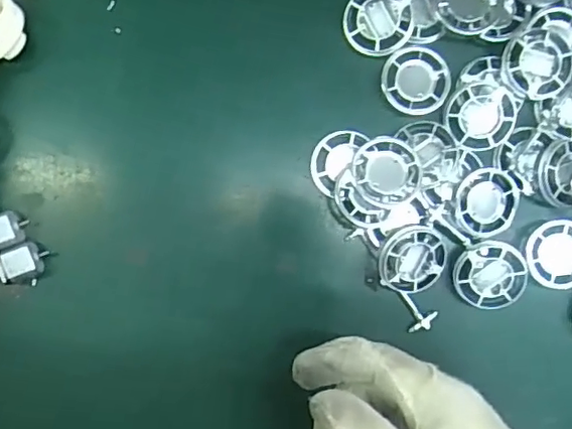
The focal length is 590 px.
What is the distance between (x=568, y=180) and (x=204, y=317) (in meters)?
0.224

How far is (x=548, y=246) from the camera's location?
33.7cm

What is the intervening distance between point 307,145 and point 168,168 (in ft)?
0.274

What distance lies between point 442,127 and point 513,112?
39 mm

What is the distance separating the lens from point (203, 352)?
344 mm

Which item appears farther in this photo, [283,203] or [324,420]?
[283,203]

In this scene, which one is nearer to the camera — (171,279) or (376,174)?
(376,174)

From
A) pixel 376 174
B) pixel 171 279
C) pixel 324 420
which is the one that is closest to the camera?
pixel 324 420

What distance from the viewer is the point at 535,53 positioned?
1.092 feet

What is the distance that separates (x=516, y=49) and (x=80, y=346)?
30.0 cm

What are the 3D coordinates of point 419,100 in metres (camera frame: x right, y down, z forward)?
(0.076, -0.065, 0.337)

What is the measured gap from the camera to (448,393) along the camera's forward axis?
26.8 centimetres

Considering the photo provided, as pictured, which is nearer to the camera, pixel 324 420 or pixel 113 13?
pixel 324 420

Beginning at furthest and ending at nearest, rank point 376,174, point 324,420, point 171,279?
point 171,279 → point 376,174 → point 324,420

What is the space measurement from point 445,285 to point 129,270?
18.4cm

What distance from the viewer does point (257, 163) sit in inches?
13.72

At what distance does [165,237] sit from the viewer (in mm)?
350

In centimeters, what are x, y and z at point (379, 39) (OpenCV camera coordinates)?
(5.3, -9.9, 33.2)

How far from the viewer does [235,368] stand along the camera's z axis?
34.1cm

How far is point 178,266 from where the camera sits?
0.350 metres

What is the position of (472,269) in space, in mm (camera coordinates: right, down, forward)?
(104, 31, 329)

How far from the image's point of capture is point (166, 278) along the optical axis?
349mm

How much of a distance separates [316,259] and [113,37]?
173mm
